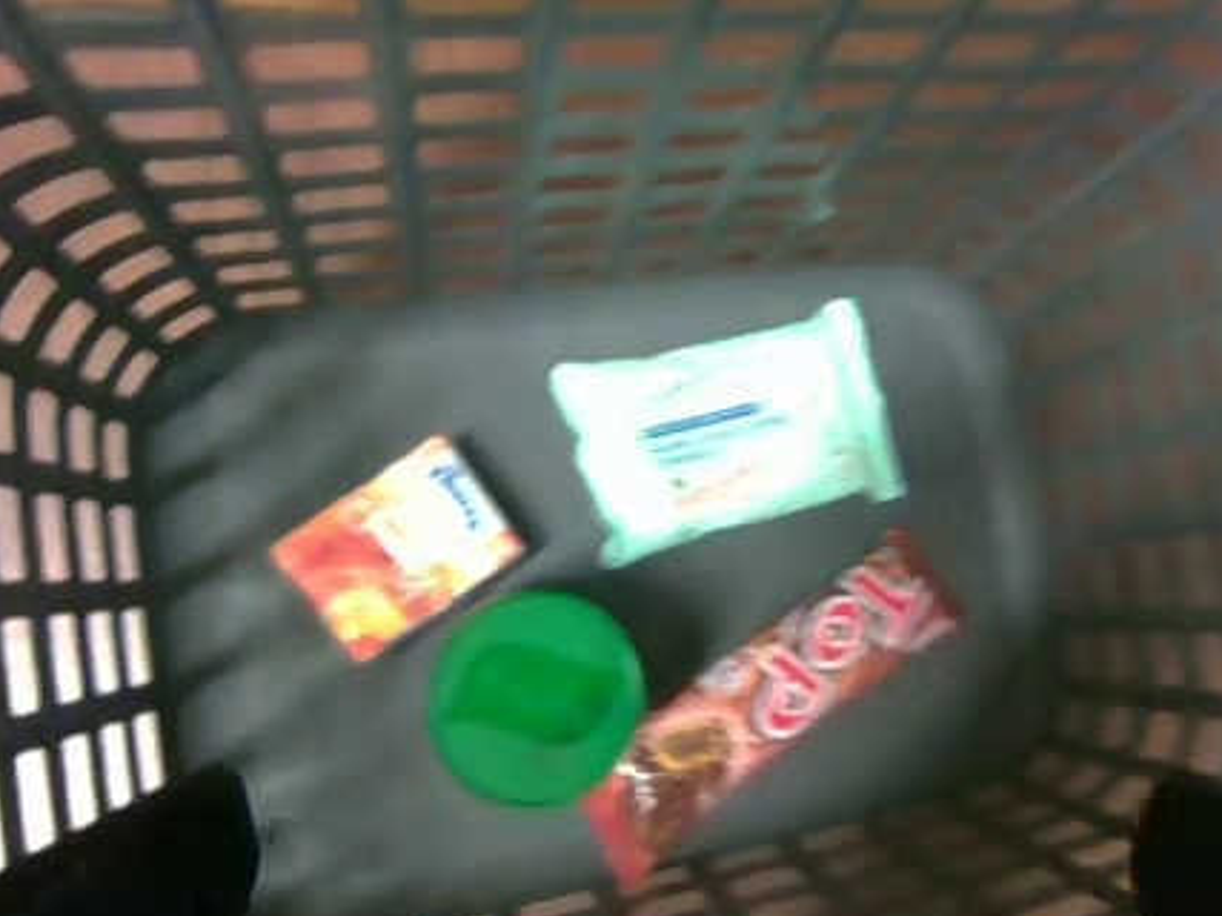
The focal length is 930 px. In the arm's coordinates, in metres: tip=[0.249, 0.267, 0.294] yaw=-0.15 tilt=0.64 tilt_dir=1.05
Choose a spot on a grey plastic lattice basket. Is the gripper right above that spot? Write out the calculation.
Grey plastic lattice basket: pixel (181, 207)
Going straight down, the gripper lands at: (515, 682)
Gap right in the image: about -0.099 m
Gap up in the image: about 0.133 m
Image right, in the arm's axes = (cos(yaw), sin(yaw)) = (cos(-0.15), sin(-0.15)) = (0.989, -0.149)
Image up, in the arm's axes = (-sin(yaw), cos(yaw)) = (0.149, 0.989)
Move = gap right * image right + gap up * image up = -0.099 * (0.989, -0.149) + 0.133 * (0.149, 0.989) = (-0.078, 0.146) m
Target = tip + move = (0.249, 0.267) + (-0.078, 0.146) = (0.171, 0.413) m
Distance to move = sqrt((-0.078)^2 + 0.146^2) = 0.166 m
Lined up (within 0.02 m)? 0.166 >= 0.02, so no
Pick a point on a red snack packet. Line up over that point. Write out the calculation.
Red snack packet: pixel (837, 645)
Going straight down, the gripper lands at: (515, 682)
Gap right in the image: about 0.134 m
Gap up in the image: about 0.009 m
Image right, in the arm's axes = (cos(yaw), sin(yaw)) = (cos(-0.15), sin(-0.15)) = (0.989, -0.149)
Image up, in the arm's axes = (-sin(yaw), cos(yaw)) = (0.149, 0.989)
Move = gap right * image right + gap up * image up = 0.134 * (0.989, -0.149) + 0.009 * (0.149, 0.989) = (0.134, -0.011) m
Target = tip + move = (0.249, 0.267) + (0.134, -0.011) = (0.383, 0.256) m
Distance to move = sqrt(0.134^2 + (-0.011)^2) = 0.134 m
Lined up already (within 0.02 m)? 0.134 >= 0.02, so no
